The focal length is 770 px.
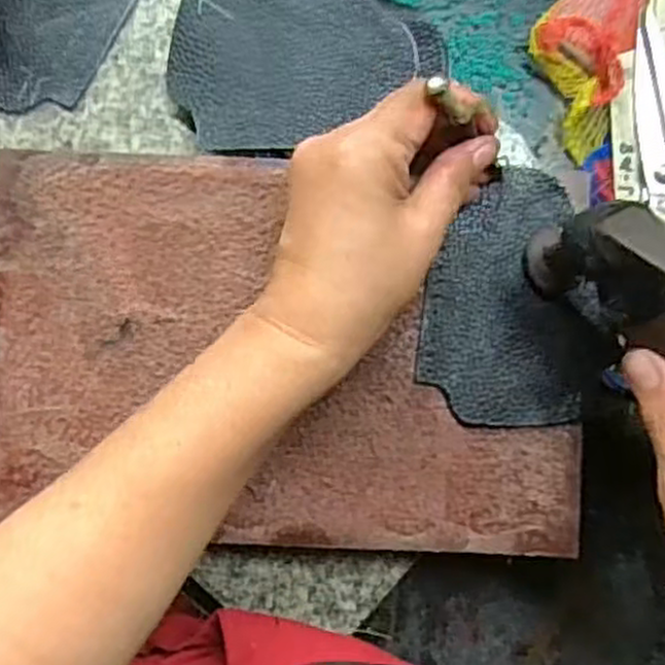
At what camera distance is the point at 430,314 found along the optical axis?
1.187ft

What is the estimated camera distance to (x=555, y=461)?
0.36m

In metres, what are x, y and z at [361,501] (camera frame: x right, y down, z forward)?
(0.013, 0.079, 0.358)

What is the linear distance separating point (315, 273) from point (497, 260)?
107 millimetres

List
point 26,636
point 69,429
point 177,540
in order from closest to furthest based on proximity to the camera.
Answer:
1. point 26,636
2. point 177,540
3. point 69,429

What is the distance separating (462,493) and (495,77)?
8.53 inches

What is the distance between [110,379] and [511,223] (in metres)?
0.20

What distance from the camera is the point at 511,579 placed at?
40.0cm

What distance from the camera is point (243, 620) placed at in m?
0.36

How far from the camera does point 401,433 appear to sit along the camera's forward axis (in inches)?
14.20

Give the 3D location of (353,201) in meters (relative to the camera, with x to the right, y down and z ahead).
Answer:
(0.008, -0.049, 0.293)

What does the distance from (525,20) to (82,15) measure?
0.741 feet

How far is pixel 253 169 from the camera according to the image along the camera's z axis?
0.36 meters

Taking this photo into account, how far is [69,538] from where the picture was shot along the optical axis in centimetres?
26.8

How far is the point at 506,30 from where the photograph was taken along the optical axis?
1.361 ft

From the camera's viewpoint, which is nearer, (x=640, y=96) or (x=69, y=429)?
(x=69, y=429)

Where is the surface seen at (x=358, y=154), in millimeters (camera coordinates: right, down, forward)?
(9, -66, 291)

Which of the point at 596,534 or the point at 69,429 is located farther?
the point at 596,534

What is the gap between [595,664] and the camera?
0.40m

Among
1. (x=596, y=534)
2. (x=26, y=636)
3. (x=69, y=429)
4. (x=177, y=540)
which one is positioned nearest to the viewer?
(x=26, y=636)

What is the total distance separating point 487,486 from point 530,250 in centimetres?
11.0

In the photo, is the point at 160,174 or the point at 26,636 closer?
the point at 26,636

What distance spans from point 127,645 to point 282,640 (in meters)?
0.10
